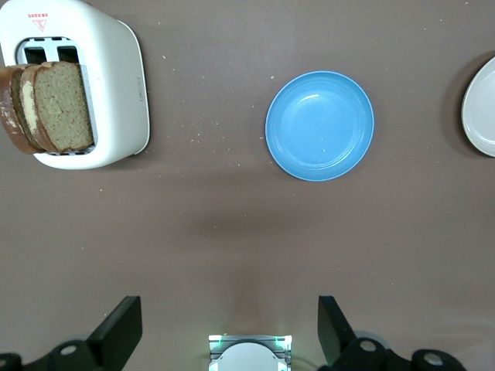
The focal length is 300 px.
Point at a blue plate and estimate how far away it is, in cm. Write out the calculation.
Pixel: (320, 121)
Opposite edges: (279, 165), (359, 86)
Apparent size = √((359 - 279)² + (165 - 86)²) = 112 px
Physical size ≈ 19.8 cm
Depth = focal length × physical size / apparent size = 300 × 19.8 / 112 = 53.0 cm
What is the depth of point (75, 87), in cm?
38.8
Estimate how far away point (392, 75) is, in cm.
54.2
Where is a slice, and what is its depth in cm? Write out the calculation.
Pixel: (52, 86)
Opposite edges: (46, 61), (63, 151)
Apparent size = √((63 - 46)² + (151 - 61)²) = 92 px
Physical size ≈ 10.5 cm
Depth = focal length × physical size / apparent size = 300 × 10.5 / 92 = 34.2 cm
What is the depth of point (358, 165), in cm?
58.9
